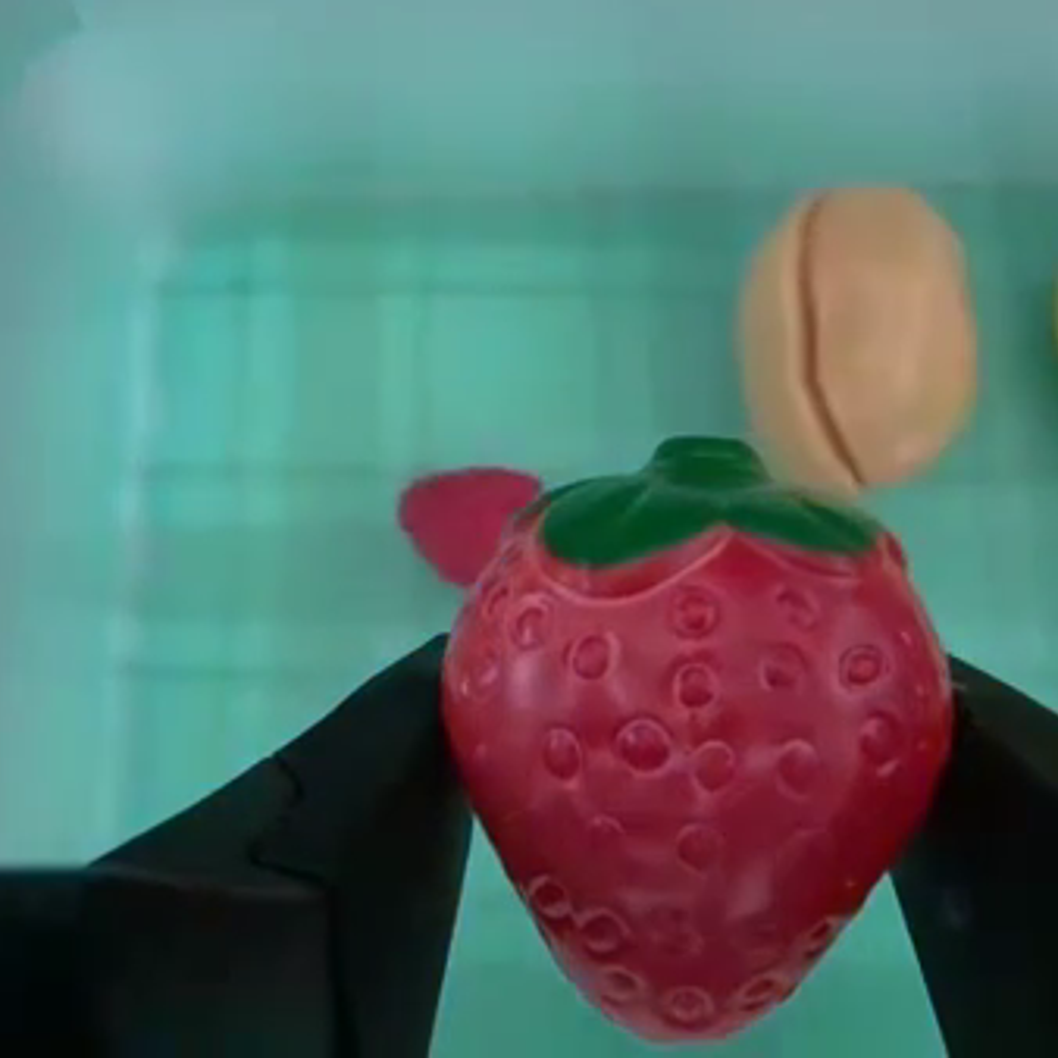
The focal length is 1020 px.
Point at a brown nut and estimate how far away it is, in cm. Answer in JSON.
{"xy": [859, 342], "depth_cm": 16.3}
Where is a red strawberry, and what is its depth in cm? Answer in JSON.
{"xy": [696, 687], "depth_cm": 6.8}
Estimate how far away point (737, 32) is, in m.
0.173
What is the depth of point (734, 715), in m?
0.067
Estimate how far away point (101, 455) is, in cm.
19.4
